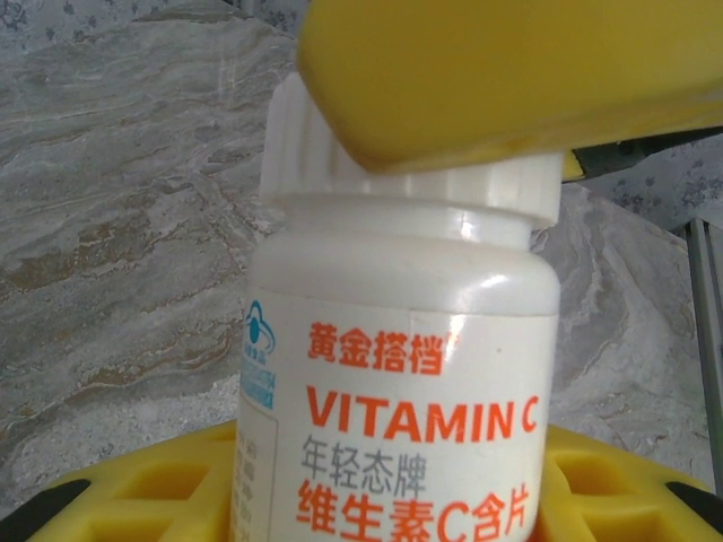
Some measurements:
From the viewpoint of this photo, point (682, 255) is 52.2 cm away.
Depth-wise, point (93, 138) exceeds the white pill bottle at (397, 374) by 32.8 cm.
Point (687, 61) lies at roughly 3.1 cm from the camera.
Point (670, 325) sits 43.3 cm from the camera.
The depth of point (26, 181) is 33.1 cm.
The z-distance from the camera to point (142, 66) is 45.9 cm.
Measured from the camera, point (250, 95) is 47.9 cm away.
